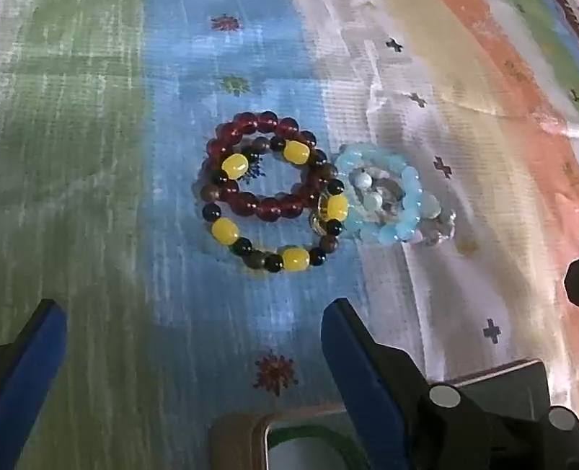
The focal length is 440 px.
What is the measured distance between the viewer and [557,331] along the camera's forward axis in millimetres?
281

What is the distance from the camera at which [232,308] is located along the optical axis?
209 millimetres

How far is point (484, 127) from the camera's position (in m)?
0.33

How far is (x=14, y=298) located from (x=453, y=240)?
0.824ft

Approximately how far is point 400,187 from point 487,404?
0.481 ft

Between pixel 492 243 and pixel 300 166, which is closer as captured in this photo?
pixel 300 166

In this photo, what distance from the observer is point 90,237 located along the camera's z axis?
0.20 m

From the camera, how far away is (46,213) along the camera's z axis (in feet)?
0.63

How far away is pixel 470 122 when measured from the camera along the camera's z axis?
0.33 metres

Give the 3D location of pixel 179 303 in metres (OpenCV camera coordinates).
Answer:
(-0.051, 0.033, 0.201)

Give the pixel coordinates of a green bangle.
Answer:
(311, 434)

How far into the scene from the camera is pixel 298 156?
24.4cm

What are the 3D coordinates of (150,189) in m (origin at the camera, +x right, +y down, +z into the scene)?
(-0.071, -0.023, 0.219)

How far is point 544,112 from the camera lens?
0.40 metres

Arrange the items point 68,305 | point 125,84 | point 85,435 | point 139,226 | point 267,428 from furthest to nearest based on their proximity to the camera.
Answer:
point 125,84, point 139,226, point 68,305, point 85,435, point 267,428

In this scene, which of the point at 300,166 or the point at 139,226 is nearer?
the point at 139,226

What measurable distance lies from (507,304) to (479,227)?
0.183 ft
